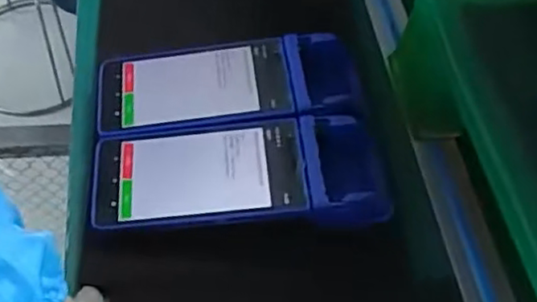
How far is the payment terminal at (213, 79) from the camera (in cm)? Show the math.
Opposite edges: (98, 95), (355, 74)
True size ≈ 22.0 cm
Size in pixels = √((355 - 98)² + (95 - 74)²) = 258 px
Focal length ≈ 640 px
Distance = focal length · true size / size in pixels = 640 · 22.0 / 258 = 54.6 cm
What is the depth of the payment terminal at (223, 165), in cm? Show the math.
Opposite edges: (93, 173), (384, 171)
True size ≈ 22.5 cm
Size in pixels = √((384 - 93)² + (173 - 171)²) = 291 px
Distance = focal length · true size / size in pixels = 640 · 22.5 / 291 = 49.5 cm
